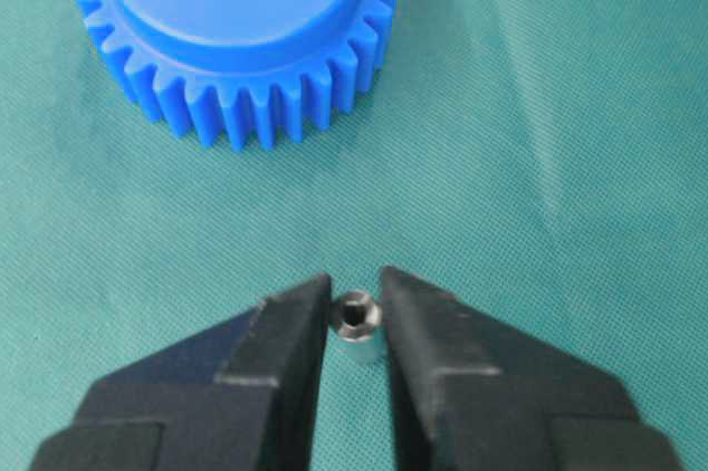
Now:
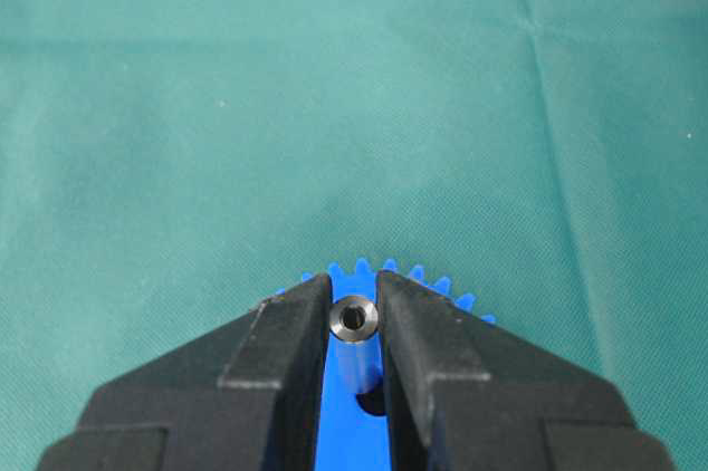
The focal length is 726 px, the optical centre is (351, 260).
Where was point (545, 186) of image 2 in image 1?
out of view
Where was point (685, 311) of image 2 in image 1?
out of view
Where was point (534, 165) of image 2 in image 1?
out of view
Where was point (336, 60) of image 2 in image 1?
out of view
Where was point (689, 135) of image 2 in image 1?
out of view
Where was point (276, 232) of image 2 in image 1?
out of view
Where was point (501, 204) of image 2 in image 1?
out of view
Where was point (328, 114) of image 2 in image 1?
out of view
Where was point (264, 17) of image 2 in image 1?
out of view
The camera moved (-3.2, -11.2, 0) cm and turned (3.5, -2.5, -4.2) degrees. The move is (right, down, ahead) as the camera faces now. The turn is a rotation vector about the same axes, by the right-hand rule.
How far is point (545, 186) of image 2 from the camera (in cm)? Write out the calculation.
Match in image 1: out of view, so can't triangulate
Depth by eye ≈ 22.0 cm
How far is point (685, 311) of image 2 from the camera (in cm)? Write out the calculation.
Match in image 1: out of view, so can't triangulate
Depth by eye ≈ 20.8 cm
